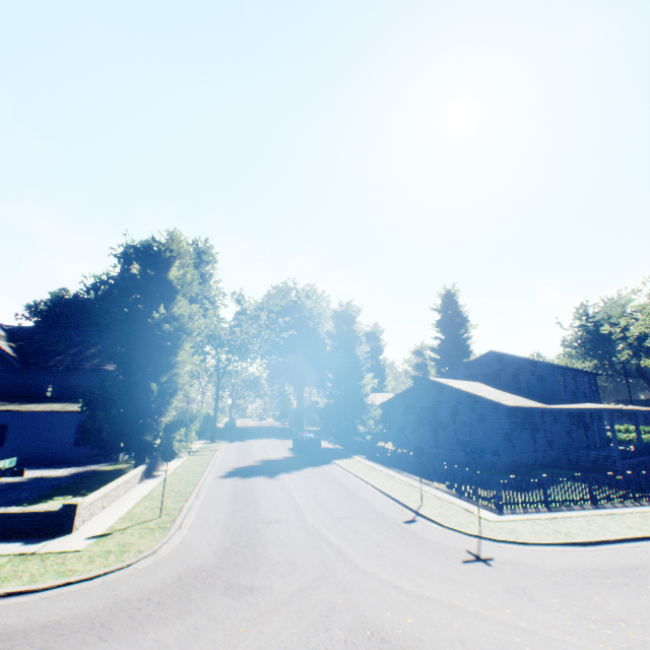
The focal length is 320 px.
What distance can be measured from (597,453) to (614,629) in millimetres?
25006

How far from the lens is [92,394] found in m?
18.8

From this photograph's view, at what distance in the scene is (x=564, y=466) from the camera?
24984mm

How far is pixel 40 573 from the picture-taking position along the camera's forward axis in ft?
24.7

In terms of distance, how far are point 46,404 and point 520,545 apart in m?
30.6

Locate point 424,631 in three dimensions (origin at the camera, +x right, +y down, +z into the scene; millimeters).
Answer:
(1809, 5594, 5938)

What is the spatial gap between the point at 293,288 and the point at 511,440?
162 feet

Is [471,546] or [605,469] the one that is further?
[605,469]

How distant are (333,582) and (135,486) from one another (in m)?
12.6

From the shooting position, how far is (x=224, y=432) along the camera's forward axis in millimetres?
51625

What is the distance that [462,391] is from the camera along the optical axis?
24.5m

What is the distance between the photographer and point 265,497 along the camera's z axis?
48.3ft

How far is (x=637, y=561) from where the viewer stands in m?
9.03

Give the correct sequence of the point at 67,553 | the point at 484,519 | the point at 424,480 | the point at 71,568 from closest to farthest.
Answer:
the point at 71,568 → the point at 67,553 → the point at 484,519 → the point at 424,480

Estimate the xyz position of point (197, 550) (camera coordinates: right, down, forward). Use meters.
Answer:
(-3.55, 6.28, 9.04)

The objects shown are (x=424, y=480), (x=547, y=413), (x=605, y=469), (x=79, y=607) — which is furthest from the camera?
(x=547, y=413)

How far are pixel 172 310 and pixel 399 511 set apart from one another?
18.2m

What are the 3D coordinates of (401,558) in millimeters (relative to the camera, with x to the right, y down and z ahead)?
(2088, 6348, 8852)

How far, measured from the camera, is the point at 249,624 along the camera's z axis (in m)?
6.03

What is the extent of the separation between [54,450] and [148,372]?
1098 cm

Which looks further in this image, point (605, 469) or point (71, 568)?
point (605, 469)

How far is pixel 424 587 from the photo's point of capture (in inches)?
291
